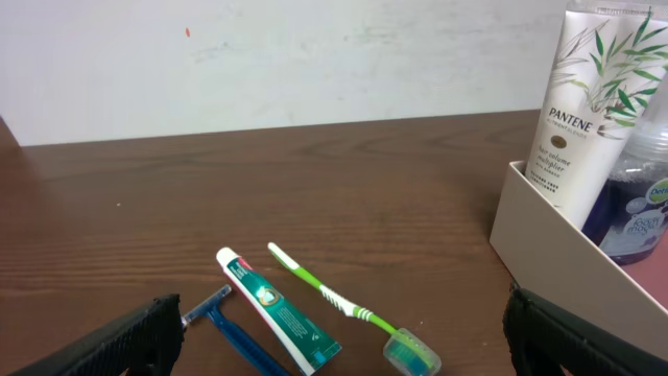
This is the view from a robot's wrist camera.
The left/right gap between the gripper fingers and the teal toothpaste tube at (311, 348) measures 1.7 centimetres left.
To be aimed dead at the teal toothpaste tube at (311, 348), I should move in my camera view down.
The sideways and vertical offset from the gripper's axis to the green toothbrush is 5.4 centimetres right and 13.6 centimetres down.
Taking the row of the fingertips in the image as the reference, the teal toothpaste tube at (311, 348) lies below it.
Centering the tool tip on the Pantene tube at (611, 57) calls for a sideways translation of 16.2 centimetres right.
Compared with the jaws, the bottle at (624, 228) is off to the right.
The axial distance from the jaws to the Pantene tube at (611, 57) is 14.0 centimetres.
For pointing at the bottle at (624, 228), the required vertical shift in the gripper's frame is down.
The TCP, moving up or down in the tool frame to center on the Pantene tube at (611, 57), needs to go 5.5 centimetres up.
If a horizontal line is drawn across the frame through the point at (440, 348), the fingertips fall above it.
